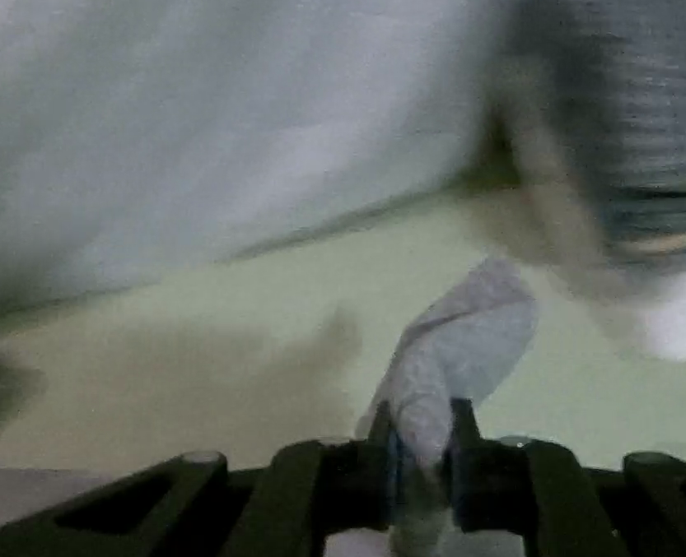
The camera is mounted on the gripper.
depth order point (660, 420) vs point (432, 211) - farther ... Point (432, 211).
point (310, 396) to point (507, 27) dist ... 356 millimeters.
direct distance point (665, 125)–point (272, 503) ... 286 millimeters.
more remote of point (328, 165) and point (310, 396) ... Point (328, 165).
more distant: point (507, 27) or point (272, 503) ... Point (507, 27).
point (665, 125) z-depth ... 277 millimeters.
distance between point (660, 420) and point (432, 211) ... 292 millimeters.
